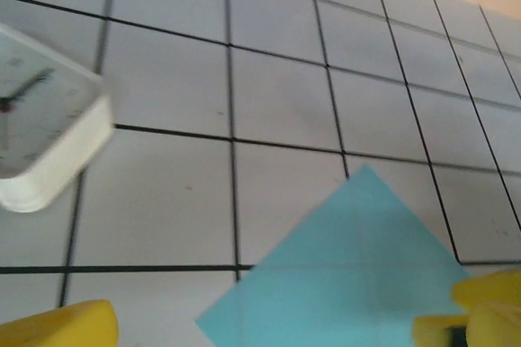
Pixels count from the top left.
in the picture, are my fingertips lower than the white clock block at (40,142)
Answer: Yes.
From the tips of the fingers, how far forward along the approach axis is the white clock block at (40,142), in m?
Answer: Approx. 0.113 m.
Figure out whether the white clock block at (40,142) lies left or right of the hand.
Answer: Left.
